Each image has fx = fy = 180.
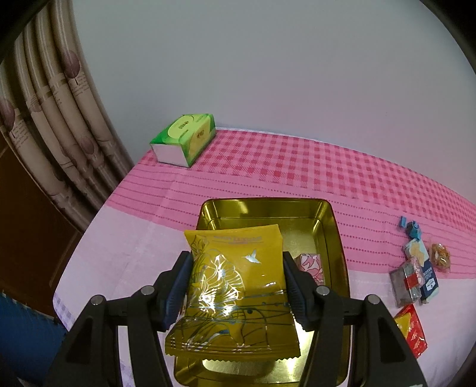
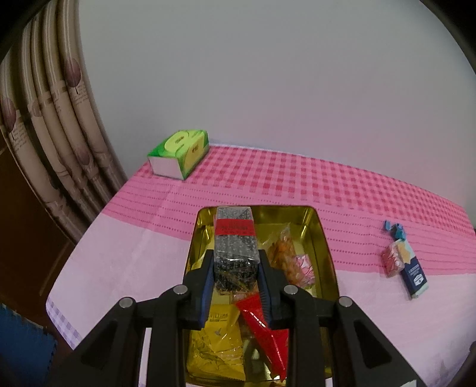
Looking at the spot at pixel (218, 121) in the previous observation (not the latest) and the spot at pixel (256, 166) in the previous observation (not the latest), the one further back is the spot at pixel (218, 121) in the previous observation (not the latest).
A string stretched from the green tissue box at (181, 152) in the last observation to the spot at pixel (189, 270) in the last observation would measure 25.6 centimeters.
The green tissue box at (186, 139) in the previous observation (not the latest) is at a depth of 33.8 centimeters.
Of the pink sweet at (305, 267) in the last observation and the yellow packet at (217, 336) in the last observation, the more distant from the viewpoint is the pink sweet.
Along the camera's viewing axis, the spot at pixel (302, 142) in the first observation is 39.1 centimeters out.
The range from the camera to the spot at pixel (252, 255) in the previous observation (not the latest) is 10.1 centimeters.
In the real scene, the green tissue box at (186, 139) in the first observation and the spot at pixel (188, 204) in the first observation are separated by 13.5 centimeters, point to point.
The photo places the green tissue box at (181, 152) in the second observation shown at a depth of 36.8 centimeters.
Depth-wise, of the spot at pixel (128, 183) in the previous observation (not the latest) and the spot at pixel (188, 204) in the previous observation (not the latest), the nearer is the spot at pixel (188, 204) in the previous observation (not the latest).
